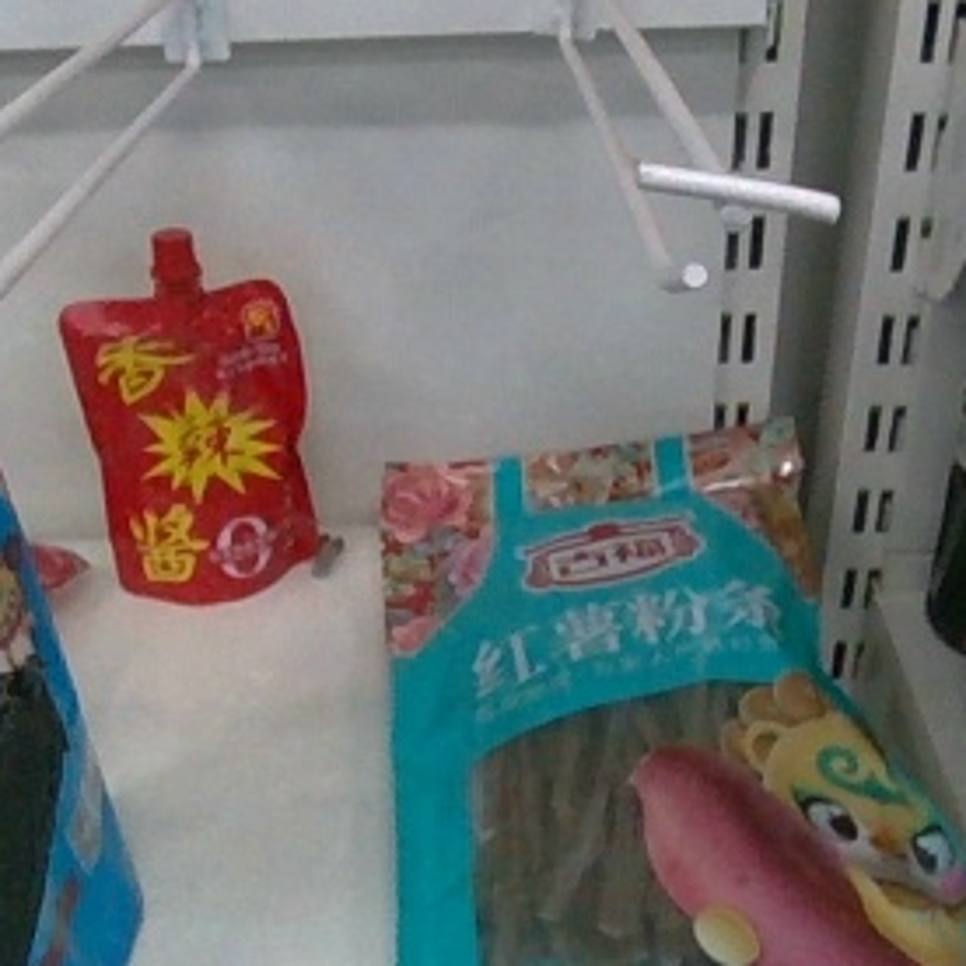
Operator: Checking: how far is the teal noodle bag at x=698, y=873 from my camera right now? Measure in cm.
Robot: 44cm
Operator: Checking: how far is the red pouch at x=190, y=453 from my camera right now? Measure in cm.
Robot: 62cm
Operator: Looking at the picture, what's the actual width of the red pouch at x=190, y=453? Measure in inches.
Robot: 4in
